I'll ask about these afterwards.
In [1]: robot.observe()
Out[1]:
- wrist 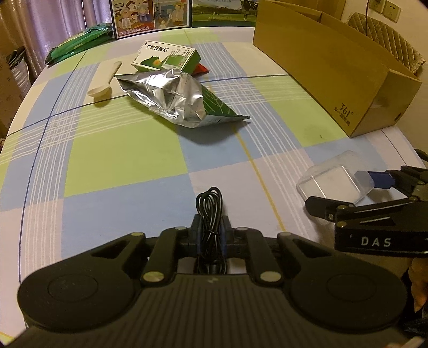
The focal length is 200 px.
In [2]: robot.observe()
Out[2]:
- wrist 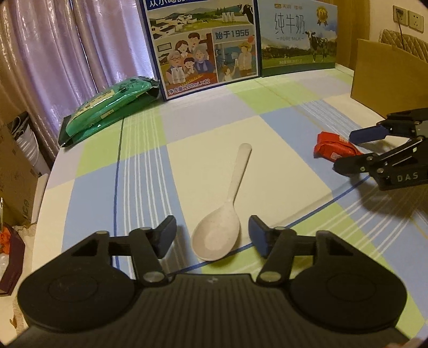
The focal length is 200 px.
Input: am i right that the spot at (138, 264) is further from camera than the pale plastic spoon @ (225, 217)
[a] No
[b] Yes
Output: [a]
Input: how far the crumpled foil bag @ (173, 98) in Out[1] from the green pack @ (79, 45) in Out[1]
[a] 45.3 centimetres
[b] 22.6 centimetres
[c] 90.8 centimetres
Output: [a]
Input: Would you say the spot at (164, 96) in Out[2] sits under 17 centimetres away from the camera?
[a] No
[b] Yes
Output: [a]
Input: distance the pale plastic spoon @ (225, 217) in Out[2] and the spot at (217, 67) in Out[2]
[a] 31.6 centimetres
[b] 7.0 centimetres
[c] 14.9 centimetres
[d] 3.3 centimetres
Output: [a]
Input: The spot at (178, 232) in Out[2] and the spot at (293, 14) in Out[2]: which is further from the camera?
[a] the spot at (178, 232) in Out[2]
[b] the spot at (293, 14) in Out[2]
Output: [b]
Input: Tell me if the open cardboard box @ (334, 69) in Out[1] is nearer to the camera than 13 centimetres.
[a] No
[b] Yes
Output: [a]
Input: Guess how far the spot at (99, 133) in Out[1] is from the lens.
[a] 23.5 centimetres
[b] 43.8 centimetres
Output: [a]
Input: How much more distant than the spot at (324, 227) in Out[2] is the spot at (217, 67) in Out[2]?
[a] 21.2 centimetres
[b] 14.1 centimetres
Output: [a]
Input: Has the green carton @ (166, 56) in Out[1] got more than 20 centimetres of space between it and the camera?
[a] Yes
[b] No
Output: [a]
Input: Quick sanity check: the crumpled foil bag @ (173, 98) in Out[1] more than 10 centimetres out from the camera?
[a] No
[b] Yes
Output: [b]
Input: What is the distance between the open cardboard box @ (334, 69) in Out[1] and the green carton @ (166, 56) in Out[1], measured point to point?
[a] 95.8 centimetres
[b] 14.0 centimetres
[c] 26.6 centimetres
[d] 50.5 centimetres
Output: [c]
